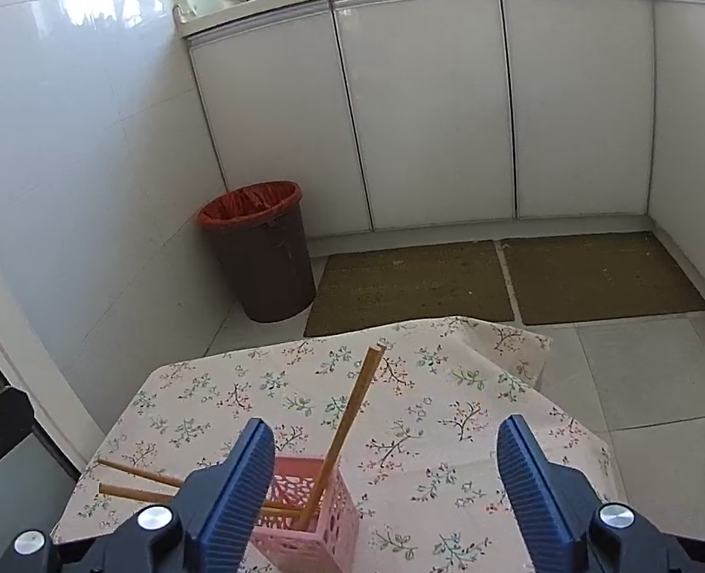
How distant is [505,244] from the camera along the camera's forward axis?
127.0 centimetres

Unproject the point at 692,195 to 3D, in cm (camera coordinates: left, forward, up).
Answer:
(-78.5, 84.0, 22.8)

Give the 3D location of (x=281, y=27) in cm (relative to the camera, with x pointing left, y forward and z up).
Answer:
(18.7, 101.3, 64.8)

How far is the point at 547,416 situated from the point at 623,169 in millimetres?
942

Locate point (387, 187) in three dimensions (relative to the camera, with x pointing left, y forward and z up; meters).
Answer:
(-0.092, 1.230, 0.271)

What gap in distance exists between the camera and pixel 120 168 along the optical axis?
0.836 m

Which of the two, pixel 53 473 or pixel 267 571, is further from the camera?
pixel 53 473

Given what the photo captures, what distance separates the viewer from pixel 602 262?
43.53 inches

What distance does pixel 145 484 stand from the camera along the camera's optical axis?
0.475 meters

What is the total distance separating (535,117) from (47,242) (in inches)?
43.61

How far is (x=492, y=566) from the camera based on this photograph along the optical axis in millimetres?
326

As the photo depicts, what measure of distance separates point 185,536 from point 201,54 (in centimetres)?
126.1

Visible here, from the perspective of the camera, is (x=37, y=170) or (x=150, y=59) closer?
(x=37, y=170)

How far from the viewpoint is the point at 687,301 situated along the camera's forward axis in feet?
2.970

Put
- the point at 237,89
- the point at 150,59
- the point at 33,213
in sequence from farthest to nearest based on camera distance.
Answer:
the point at 237,89, the point at 150,59, the point at 33,213

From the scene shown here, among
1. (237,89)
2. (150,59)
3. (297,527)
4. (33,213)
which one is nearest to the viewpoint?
(297,527)

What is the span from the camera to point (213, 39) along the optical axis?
1.045 m

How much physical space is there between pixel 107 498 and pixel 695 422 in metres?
0.951

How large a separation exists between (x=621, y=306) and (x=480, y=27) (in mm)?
748

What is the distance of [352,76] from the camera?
1.066 m

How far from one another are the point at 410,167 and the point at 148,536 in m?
1.190

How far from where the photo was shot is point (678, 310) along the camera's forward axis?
89.1 cm
